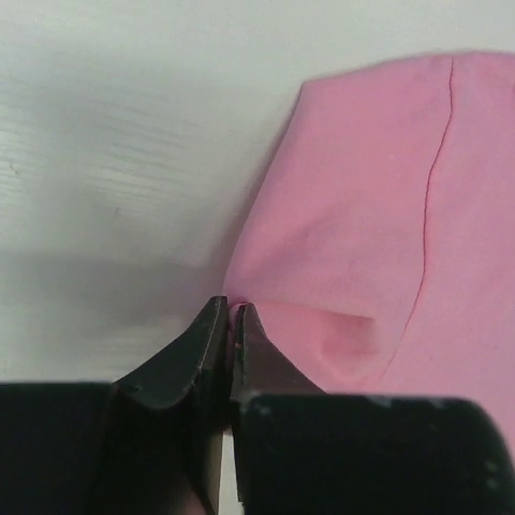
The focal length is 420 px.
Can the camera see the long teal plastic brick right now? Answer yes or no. no
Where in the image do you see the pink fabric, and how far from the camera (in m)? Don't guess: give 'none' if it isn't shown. x=399, y=235, 0.209 m
